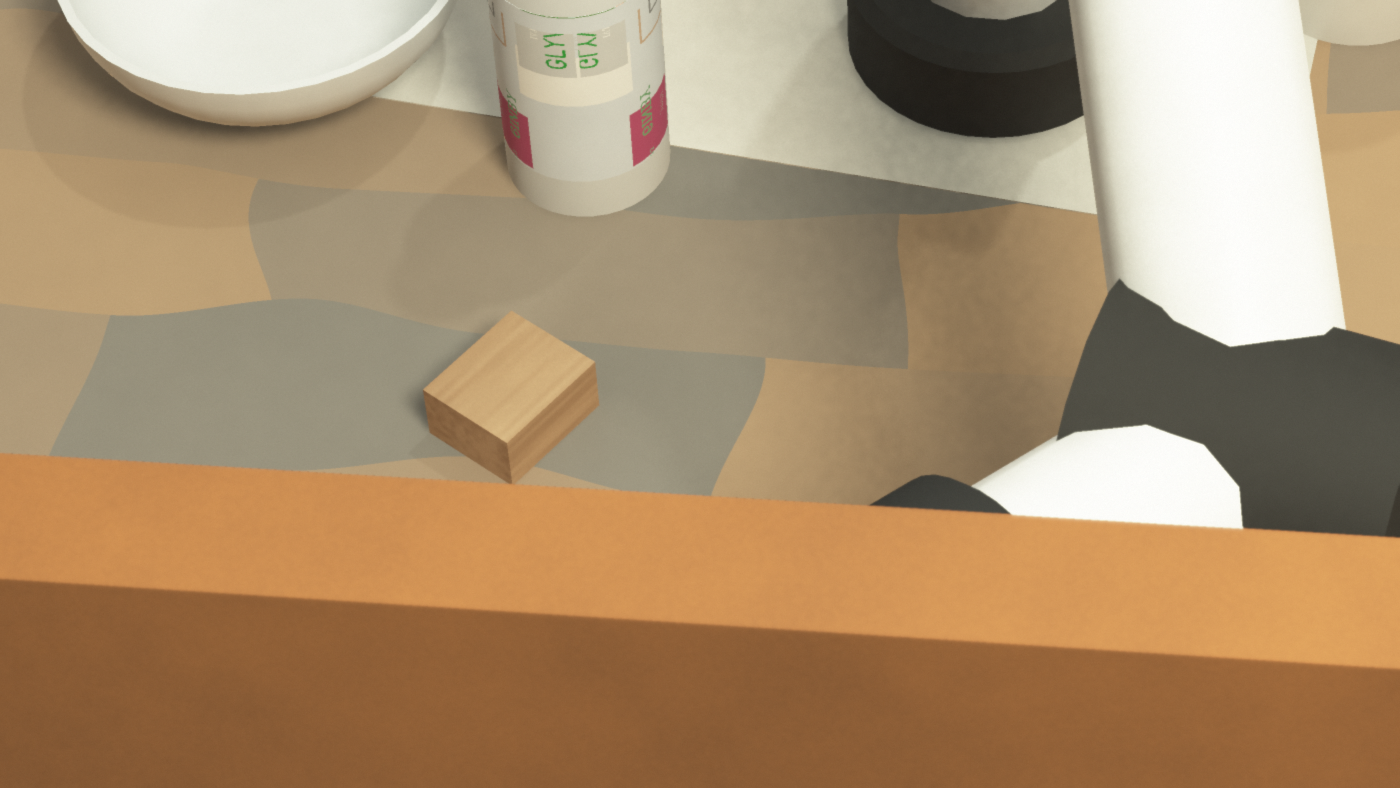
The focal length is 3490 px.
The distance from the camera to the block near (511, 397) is 96.4 centimetres.
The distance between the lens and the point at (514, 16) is 97.8 centimetres.
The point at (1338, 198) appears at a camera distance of 102.6 centimetres.
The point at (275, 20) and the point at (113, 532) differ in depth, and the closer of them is the point at (113, 532).
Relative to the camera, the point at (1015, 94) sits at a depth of 102.8 centimetres.
